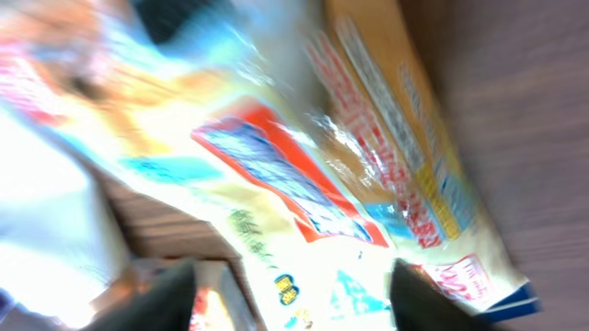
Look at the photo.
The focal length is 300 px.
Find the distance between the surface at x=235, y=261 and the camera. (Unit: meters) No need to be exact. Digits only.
0.18
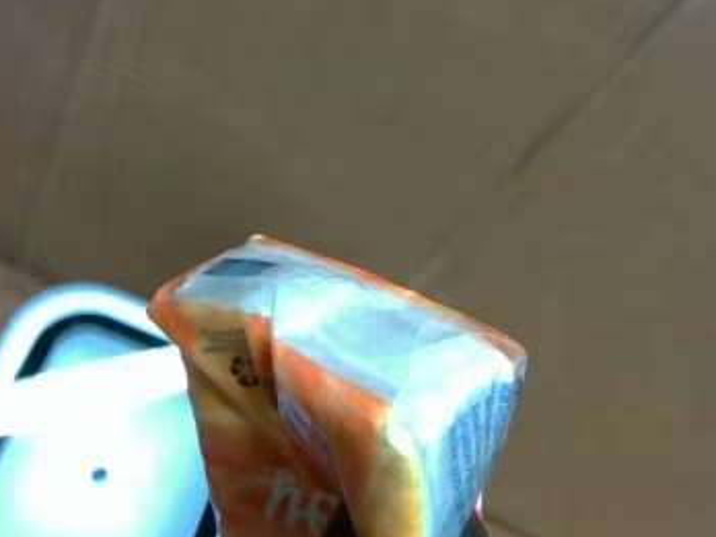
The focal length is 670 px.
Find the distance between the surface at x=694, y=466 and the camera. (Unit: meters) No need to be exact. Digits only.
0.29
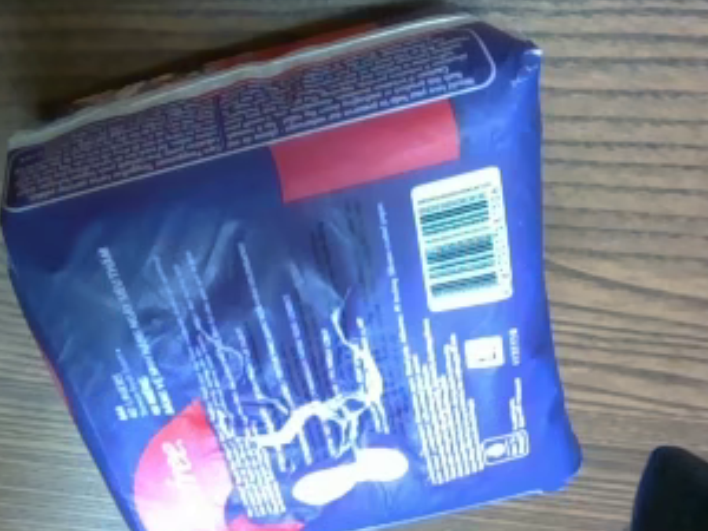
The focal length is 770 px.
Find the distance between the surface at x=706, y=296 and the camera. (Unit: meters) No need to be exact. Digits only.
0.27
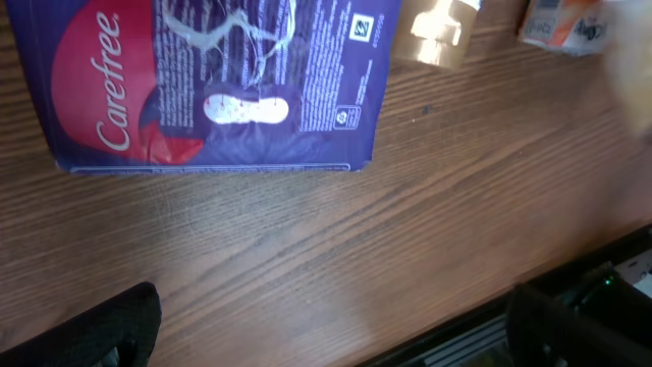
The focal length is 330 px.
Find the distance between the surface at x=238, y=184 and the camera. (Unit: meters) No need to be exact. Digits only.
0.20
